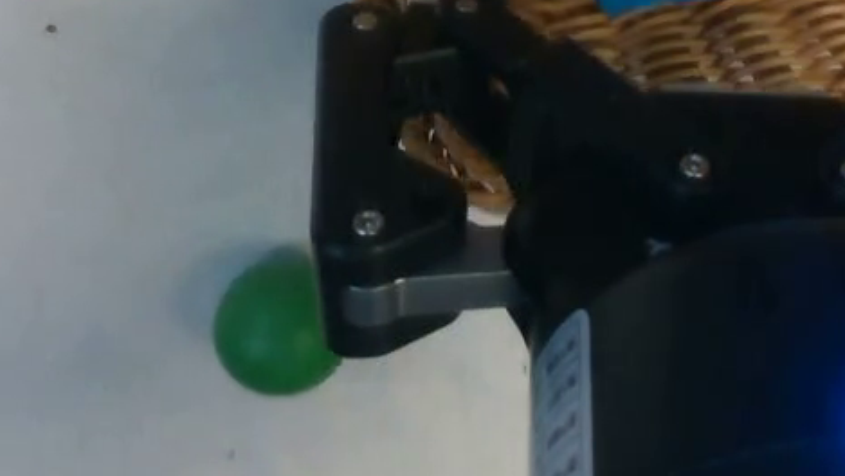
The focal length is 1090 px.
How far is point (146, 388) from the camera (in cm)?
38.6
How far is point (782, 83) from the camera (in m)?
0.30
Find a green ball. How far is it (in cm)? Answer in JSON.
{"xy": [269, 329], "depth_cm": 33.3}
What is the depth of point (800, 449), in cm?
10.0
